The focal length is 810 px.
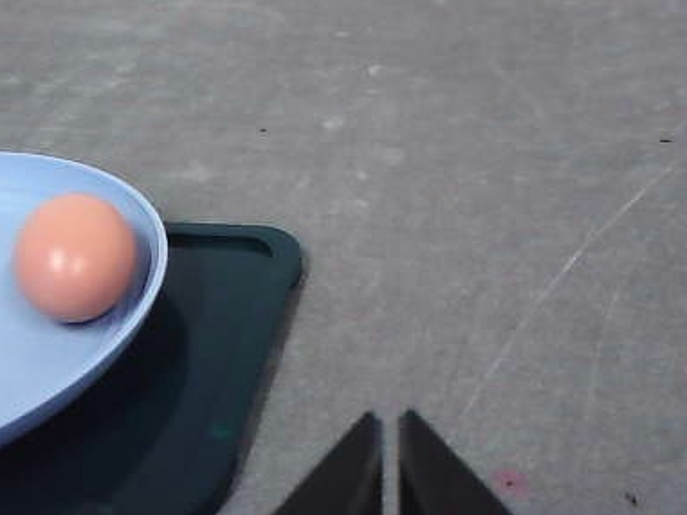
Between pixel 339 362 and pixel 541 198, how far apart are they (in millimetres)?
151

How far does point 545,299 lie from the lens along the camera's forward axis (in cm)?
33.2

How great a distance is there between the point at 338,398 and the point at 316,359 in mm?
23

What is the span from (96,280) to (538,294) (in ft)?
0.57

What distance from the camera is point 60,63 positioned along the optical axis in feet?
1.83

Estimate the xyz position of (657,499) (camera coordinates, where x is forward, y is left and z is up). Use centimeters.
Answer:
(24.9, -9.6, -7.5)

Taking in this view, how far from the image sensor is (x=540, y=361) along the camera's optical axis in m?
0.30

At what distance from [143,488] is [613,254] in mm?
218

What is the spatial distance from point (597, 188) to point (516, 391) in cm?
15.6

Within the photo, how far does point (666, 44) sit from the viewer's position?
22.05 inches

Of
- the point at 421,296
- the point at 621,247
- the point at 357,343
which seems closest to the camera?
the point at 357,343

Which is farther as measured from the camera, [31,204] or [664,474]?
[31,204]

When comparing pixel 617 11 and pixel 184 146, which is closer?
pixel 184 146

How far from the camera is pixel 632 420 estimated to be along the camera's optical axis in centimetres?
27.5

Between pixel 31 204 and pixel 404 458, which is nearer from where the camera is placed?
pixel 404 458

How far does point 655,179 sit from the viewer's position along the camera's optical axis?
40.8 centimetres

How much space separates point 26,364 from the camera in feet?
0.98

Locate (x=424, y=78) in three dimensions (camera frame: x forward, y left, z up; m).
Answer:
(0.523, -0.053, 0.116)

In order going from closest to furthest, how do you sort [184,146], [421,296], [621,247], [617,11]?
[421,296] → [621,247] → [184,146] → [617,11]

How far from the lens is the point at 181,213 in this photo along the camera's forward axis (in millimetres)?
398

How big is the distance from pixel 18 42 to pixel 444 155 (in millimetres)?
343

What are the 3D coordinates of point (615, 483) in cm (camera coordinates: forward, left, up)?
(25.5, -8.6, -7.1)

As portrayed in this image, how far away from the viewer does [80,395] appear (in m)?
0.27
